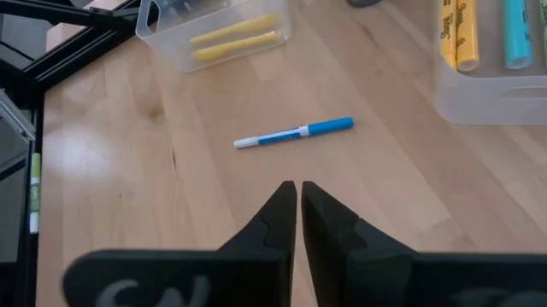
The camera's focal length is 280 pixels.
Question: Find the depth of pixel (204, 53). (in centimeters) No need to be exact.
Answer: 38 cm

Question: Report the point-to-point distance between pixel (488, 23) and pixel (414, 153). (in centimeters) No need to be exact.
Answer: 16 cm

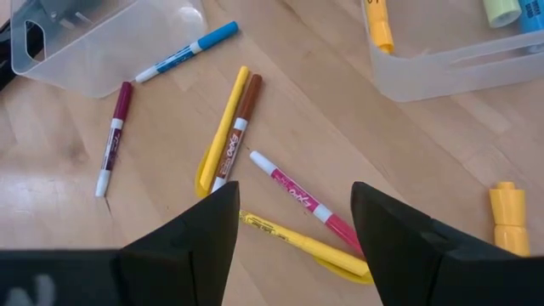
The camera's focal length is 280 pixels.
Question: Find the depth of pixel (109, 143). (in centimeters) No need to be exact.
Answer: 31 cm

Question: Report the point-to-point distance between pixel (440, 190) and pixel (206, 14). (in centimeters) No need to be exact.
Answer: 30 cm

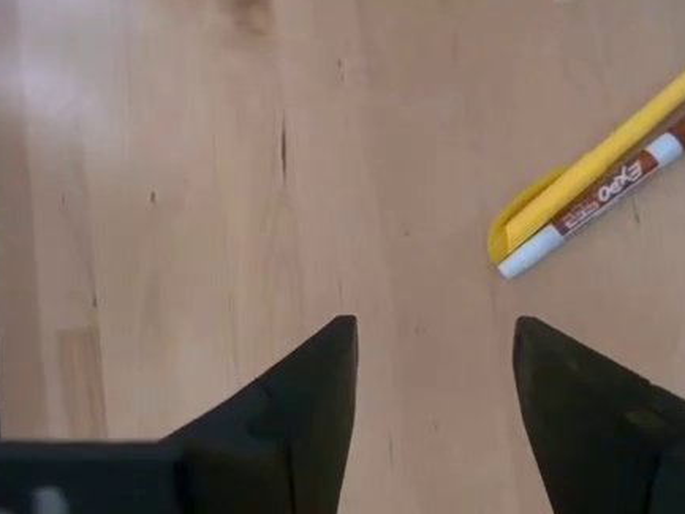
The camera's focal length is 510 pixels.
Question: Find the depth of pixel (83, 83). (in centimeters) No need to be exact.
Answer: 33 cm

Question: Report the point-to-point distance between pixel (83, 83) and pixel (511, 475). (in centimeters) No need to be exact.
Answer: 33 cm

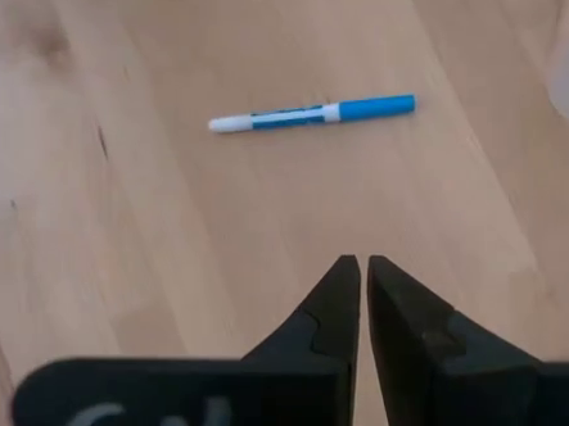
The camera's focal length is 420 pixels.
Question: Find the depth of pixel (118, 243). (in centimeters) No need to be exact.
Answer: 31 cm

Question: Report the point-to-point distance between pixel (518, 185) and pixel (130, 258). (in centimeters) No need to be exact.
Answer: 26 cm

